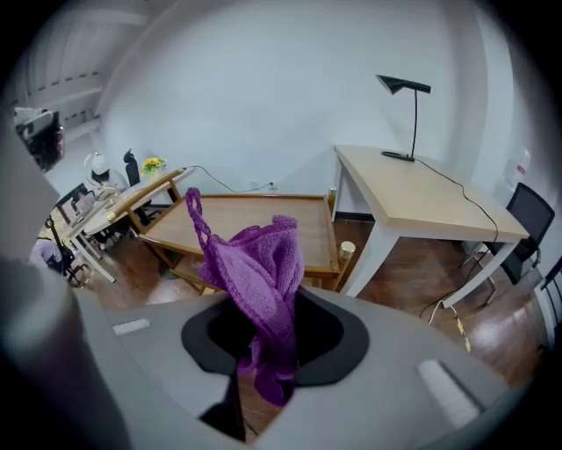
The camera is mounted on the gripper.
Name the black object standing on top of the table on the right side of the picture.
A desk lamp

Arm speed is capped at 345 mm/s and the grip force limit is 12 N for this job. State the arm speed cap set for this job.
345 mm/s

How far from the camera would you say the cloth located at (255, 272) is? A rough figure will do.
3 inches.

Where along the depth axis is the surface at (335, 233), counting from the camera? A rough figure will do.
46 inches.

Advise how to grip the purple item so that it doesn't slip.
Pinch a thick bunched fold firmly

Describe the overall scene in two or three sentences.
A wide-angle view shows a room with white walls and a dark wood-look floor. A purple cloth hangs at the gripper in front of a low wooden piece of furniture with a raised rim. A light-topped table with a black lamp is on the right, and more desks and yellow flowers are on the left.

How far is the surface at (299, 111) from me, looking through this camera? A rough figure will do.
32 inches.

